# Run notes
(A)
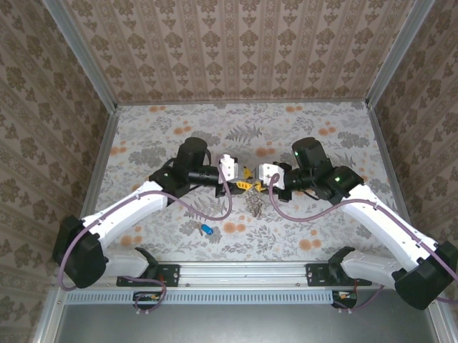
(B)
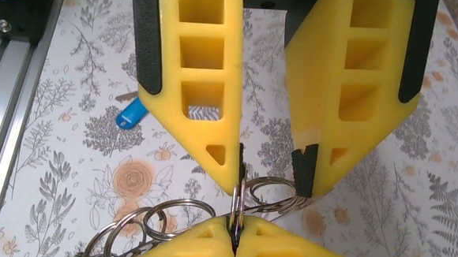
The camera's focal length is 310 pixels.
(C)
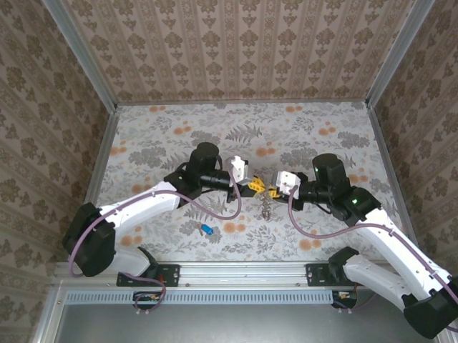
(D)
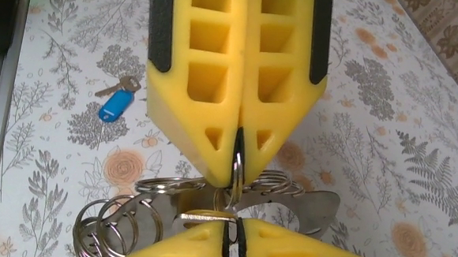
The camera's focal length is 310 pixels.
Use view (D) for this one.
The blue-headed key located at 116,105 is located 295 millimeters from the end effector's fingertips.
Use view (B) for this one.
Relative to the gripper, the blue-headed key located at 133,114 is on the left.
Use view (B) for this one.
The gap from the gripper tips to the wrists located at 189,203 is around 231 millimeters.
